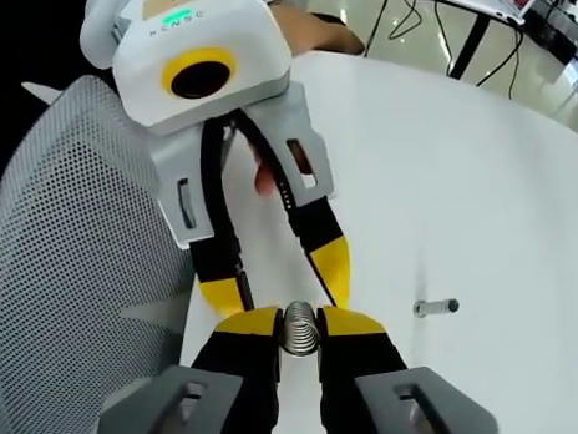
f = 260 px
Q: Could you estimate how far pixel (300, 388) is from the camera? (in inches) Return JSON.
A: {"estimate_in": 7.7}
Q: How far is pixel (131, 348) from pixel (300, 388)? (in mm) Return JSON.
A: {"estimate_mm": 153}
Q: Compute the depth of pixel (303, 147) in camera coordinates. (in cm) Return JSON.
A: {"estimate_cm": 12.8}
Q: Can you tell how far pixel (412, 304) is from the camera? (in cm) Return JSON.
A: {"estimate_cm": 22.1}
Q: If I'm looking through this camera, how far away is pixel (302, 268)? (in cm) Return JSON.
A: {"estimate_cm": 23.7}
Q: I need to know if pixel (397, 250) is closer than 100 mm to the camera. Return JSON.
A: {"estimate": false}
